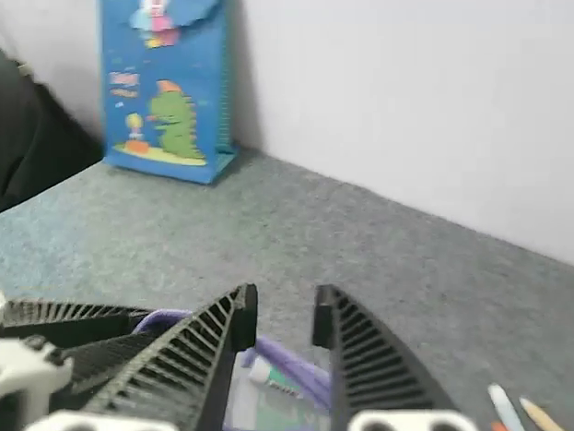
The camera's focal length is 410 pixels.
> Can you tell me which is farther away, the surface at (478,15) or the surface at (42,17)?
The more distant is the surface at (42,17).
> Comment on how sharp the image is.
Somewhat soft and blurry.
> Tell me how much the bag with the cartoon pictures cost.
Can't tell from the photo.
> What's the 3D distance the surface at (42,17) to the blue dinosaur box located at (166,82)? No need to be exact.
Just about 0.45 m.
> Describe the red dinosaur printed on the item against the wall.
The dinosaur printed on it is green, not red, with orange spikes along its back.
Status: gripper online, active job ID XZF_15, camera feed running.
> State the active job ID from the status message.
The active job ID is XZF_15.
